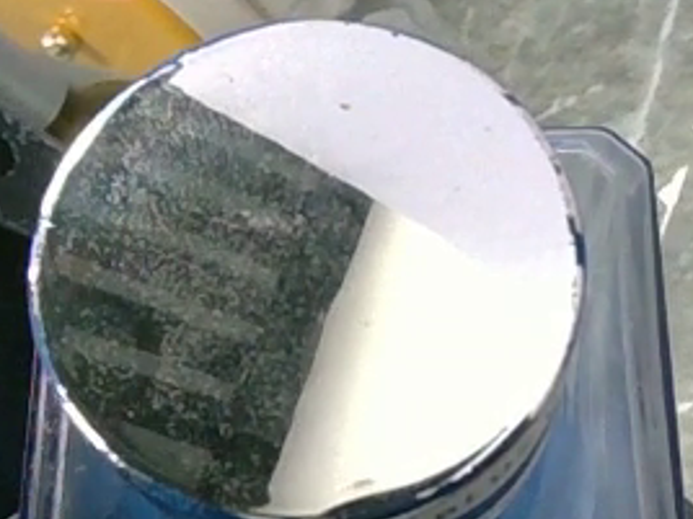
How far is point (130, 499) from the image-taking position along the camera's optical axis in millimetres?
98

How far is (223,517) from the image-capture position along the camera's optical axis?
0.074m

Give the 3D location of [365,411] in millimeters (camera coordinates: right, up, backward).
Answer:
(1, -10, -76)

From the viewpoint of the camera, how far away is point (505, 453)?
0.247 ft

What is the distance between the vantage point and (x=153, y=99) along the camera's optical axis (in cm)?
8.7

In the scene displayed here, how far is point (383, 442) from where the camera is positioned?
0.075 m

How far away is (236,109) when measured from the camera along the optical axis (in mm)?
86

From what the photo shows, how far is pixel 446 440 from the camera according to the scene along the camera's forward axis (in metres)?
0.074

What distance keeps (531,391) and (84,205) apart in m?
0.035

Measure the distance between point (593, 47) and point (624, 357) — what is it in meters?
0.538

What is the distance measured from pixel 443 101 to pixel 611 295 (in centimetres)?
3.5

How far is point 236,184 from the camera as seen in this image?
84 mm

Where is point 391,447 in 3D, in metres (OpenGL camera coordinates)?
(0.003, -0.013, -0.074)

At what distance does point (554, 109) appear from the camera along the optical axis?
613 mm

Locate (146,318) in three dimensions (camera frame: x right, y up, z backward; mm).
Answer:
(-14, -4, -81)
